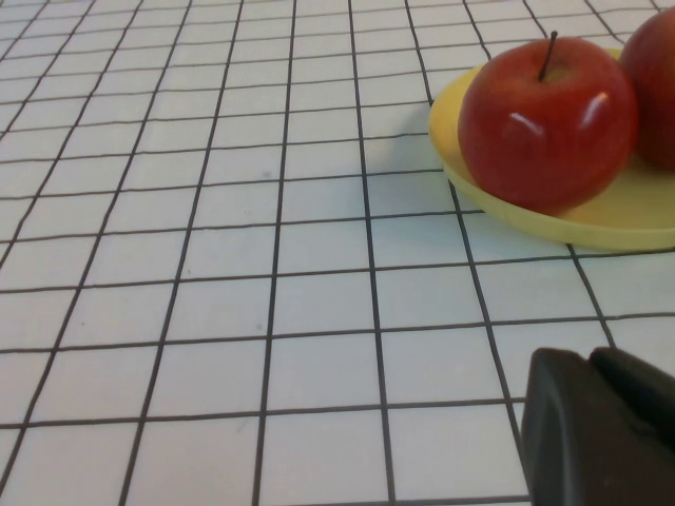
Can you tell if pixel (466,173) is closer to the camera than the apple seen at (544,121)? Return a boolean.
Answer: False
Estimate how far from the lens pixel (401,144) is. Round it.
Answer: 39 centimetres.
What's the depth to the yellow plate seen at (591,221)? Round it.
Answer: 32 centimetres.
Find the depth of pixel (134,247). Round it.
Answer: 34 centimetres.
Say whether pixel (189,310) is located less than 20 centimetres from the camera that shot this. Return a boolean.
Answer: False
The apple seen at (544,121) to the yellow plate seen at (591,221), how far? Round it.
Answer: 7 centimetres.
